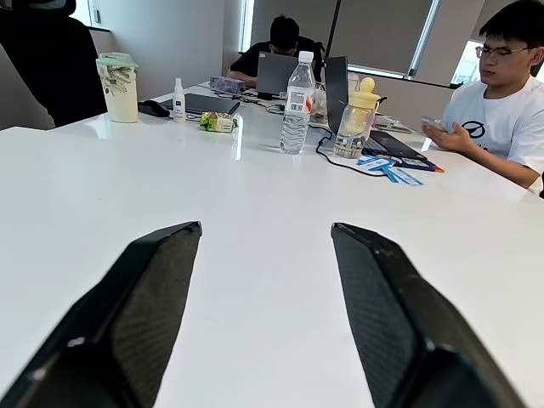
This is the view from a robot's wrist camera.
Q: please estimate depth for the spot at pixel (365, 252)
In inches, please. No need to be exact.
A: It's about 3 in away.
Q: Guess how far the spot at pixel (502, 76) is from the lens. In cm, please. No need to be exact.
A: Its depth is about 86 cm.
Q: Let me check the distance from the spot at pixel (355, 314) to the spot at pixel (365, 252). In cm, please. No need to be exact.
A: Close to 2 cm.
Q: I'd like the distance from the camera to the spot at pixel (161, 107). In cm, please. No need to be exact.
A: I'd say 79 cm.
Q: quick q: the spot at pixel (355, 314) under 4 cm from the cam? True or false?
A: False.
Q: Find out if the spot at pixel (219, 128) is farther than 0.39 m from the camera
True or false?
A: True.
